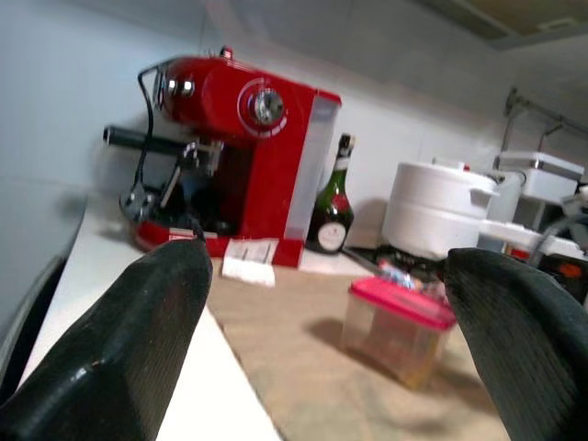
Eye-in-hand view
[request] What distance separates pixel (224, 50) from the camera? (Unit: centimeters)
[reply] 54.6 cm.
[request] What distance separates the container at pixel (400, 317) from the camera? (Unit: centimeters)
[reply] 31.0 cm.
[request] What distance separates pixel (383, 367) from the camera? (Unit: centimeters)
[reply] 33.4 cm.
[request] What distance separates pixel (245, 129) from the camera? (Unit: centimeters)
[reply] 49.1 cm.
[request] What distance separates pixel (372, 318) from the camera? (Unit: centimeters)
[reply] 32.6 cm.
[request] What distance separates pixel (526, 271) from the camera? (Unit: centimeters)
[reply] 7.5 cm.
